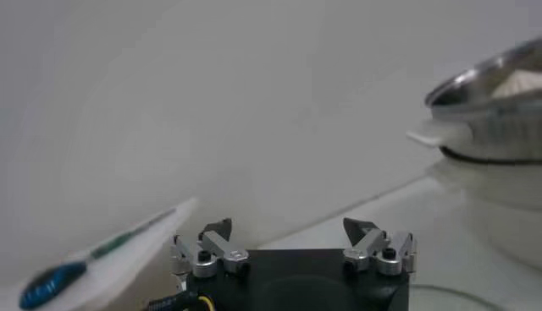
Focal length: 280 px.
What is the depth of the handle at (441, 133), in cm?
34.4
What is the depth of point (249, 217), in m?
0.690
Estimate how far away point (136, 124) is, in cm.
63.9
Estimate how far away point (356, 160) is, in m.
0.658
